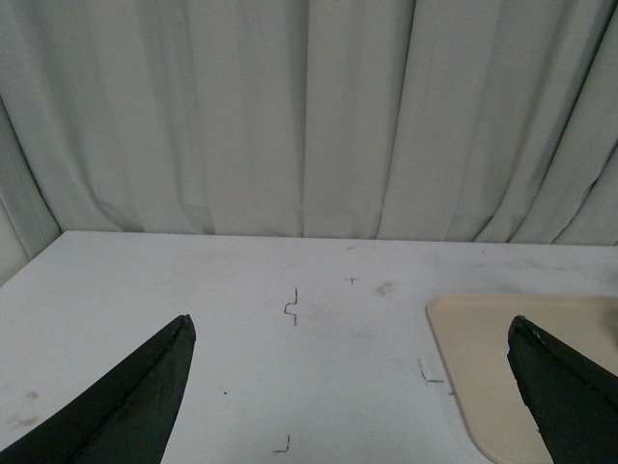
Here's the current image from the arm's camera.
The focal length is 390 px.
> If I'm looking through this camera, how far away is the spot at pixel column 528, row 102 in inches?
18.8 inches
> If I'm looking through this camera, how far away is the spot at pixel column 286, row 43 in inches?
17.4 inches
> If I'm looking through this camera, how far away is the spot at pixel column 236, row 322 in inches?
17.9 inches
